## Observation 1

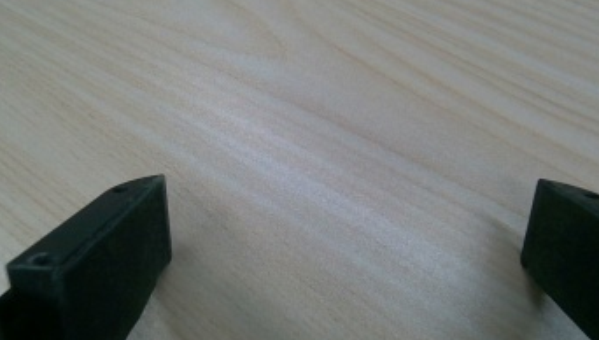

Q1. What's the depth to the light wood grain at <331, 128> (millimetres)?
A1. 115 millimetres

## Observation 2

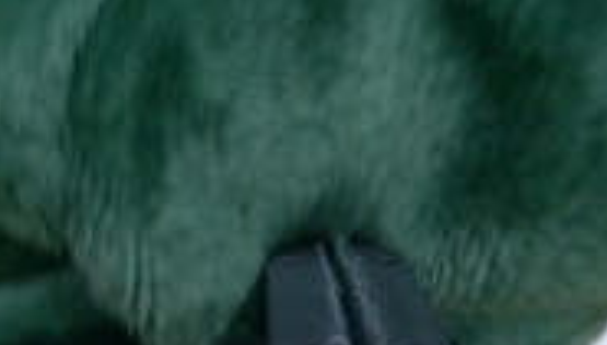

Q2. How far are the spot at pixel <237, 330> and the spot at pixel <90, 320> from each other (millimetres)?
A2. 20 millimetres

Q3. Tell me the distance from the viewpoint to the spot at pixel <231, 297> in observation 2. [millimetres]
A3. 90 millimetres

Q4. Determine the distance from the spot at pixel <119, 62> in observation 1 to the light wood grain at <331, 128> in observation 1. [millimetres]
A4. 75 millimetres

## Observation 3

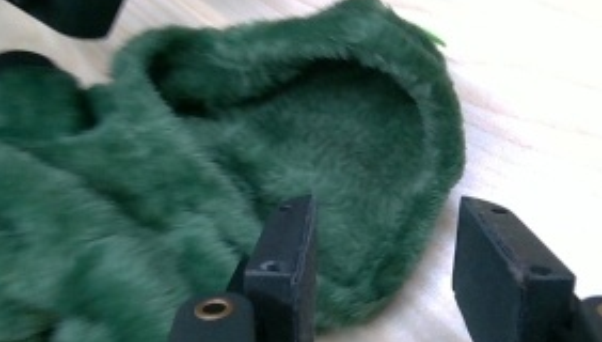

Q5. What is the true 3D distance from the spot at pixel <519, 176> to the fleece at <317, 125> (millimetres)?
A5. 74 millimetres

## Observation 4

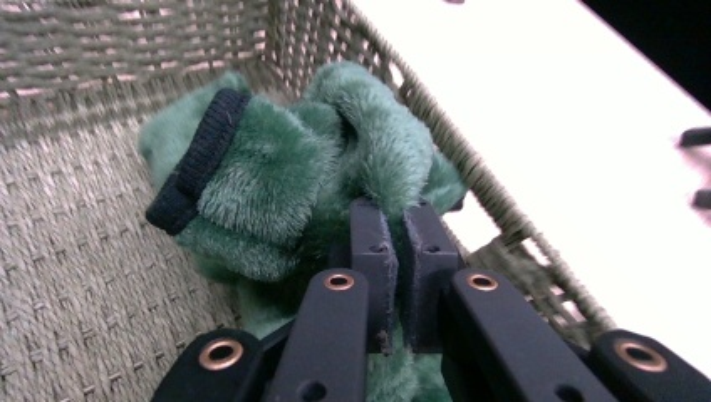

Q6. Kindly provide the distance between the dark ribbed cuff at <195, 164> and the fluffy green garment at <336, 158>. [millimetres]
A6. 46 millimetres

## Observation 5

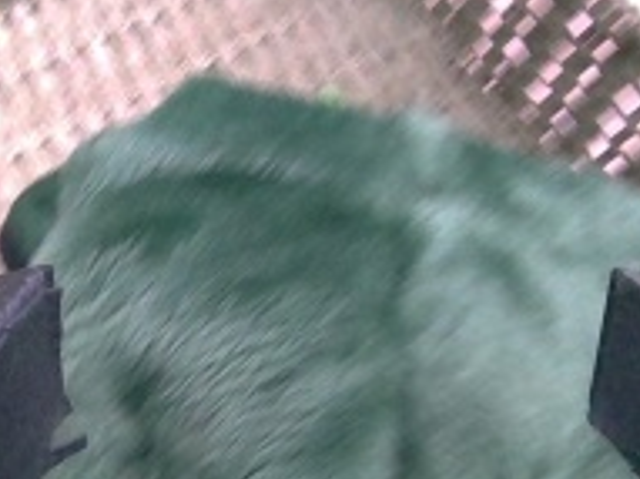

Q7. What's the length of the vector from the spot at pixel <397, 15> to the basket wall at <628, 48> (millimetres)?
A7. 92 millimetres

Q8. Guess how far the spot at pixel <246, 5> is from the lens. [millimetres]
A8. 249 millimetres

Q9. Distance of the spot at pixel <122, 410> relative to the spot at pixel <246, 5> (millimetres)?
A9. 144 millimetres

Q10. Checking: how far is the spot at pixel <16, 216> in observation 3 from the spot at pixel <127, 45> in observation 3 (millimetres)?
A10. 71 millimetres

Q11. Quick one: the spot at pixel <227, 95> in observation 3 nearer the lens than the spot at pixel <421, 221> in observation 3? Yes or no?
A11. no

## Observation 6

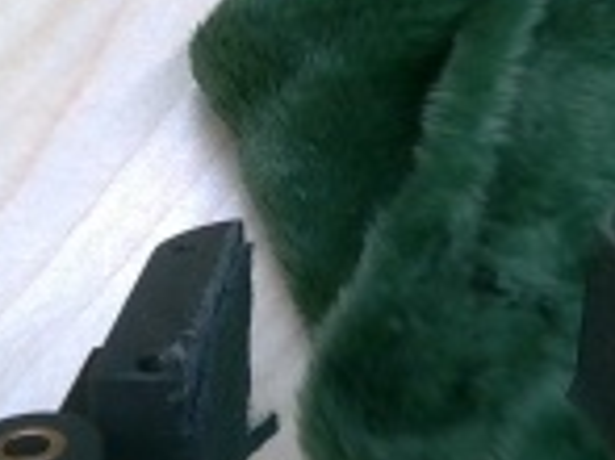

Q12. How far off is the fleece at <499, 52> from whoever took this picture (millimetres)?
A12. 144 millimetres

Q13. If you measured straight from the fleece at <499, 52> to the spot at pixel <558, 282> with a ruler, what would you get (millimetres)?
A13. 42 millimetres

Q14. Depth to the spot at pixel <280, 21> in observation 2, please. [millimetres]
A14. 104 millimetres

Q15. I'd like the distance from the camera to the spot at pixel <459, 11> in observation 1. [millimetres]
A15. 136 millimetres

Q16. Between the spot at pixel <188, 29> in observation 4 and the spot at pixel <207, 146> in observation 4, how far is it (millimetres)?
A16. 185 millimetres

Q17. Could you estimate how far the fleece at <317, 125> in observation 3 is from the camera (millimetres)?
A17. 175 millimetres

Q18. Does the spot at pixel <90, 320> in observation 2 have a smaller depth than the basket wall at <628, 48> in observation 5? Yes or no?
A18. yes

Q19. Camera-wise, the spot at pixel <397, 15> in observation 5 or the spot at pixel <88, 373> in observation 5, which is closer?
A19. the spot at pixel <88, 373> in observation 5

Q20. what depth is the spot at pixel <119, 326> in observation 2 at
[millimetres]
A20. 93 millimetres

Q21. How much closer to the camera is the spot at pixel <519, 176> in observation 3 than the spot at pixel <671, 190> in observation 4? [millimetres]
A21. 237 millimetres

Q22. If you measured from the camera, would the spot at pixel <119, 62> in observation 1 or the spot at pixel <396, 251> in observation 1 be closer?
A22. the spot at pixel <396, 251> in observation 1

